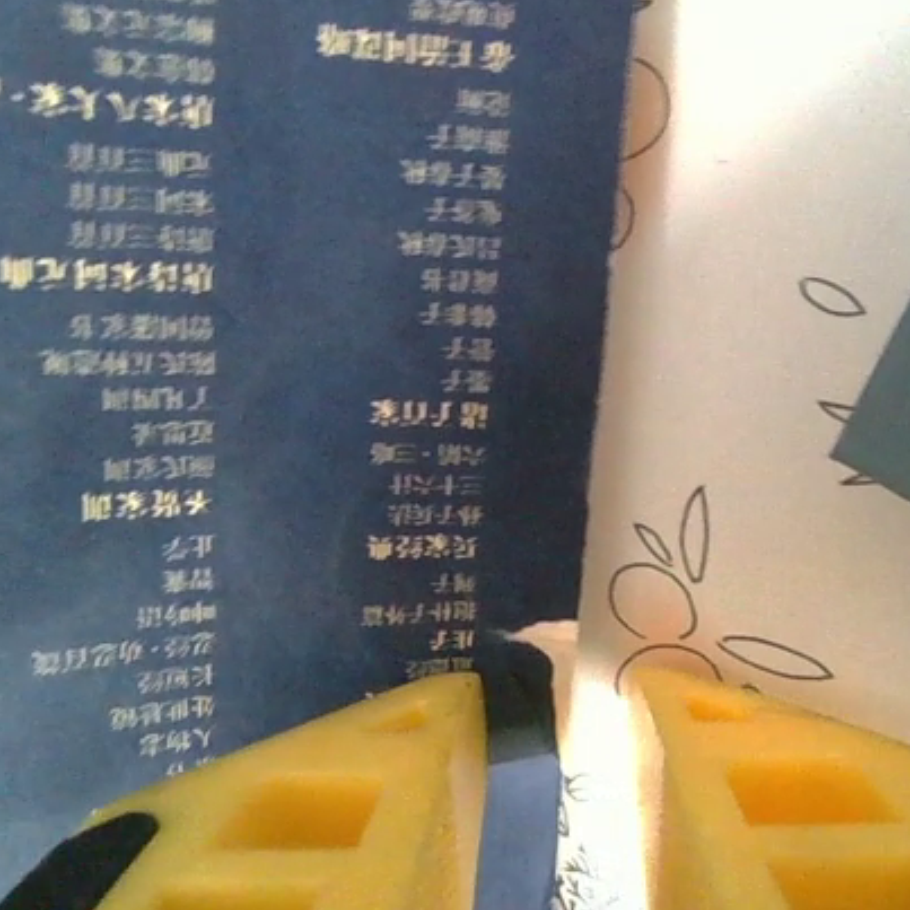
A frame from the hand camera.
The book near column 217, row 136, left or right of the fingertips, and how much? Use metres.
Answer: 0.029 metres left.
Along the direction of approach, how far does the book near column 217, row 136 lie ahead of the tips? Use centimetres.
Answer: 0.8 centimetres.
